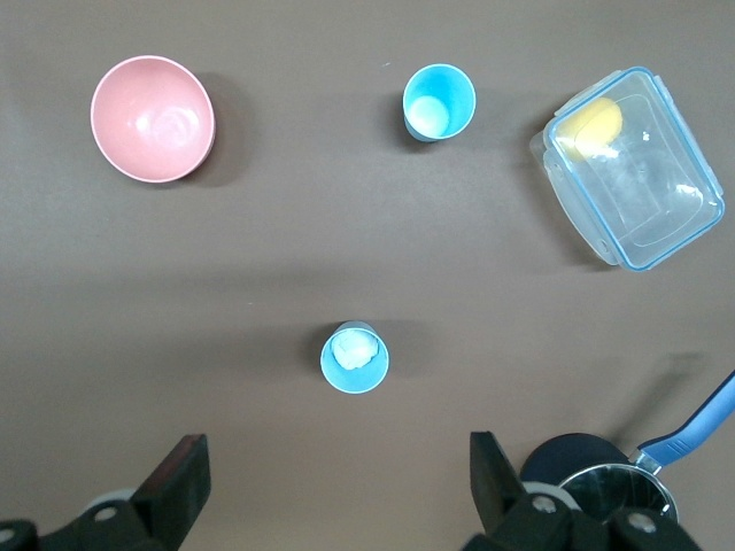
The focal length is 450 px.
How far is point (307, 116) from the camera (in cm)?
53.5
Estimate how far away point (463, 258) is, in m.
0.562
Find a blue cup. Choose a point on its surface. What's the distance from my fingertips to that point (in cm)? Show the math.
Where the fingertips would meet: pixel (341, 439), depth ≈ 16.4 cm
Blue cup: pixel (440, 100), depth ≈ 53.0 cm
Ahead = object depth - fingertip depth = 53.0 - 16.4 = 36.6 cm
Right of the fingertips ≈ 9.5 cm
Down from the fingertips ≈ -27.1 cm
Total distance = sqrt(ahead^2 + right^2 + down^2) = sqrt(36.6^2 + 9.5^2 + (-27.1)^2) = 46.5 cm
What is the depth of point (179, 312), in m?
0.562
